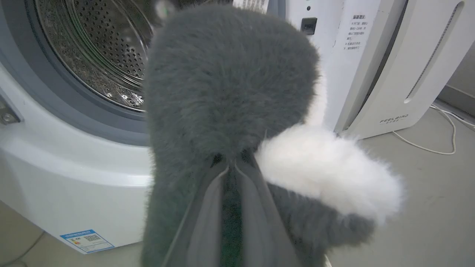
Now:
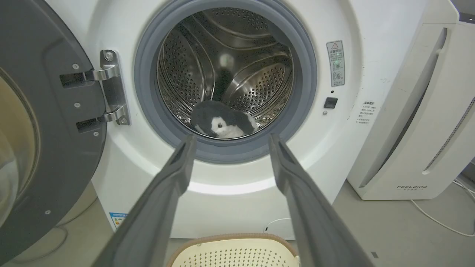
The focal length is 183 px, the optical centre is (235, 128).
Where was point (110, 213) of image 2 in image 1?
[62, 236]
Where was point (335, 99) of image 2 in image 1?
[314, 20]
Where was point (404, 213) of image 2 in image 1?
[388, 146]
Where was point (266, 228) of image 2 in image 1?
hidden
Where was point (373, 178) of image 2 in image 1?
[356, 118]
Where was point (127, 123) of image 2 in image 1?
[16, 119]
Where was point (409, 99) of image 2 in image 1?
[388, 20]
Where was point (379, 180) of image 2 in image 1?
[362, 118]
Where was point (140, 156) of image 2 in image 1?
[61, 161]
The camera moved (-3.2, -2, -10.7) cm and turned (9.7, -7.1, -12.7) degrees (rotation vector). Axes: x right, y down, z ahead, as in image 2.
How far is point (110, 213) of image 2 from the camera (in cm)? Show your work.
Match in image 1: (62, 236)
Lens distortion: too large to triangulate
Depth by eye ≈ 47.6 cm
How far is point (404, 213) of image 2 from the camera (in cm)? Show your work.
Match in image 1: (388, 146)
Lens distortion: too large to triangulate
Depth by eye ≈ 72.2 cm
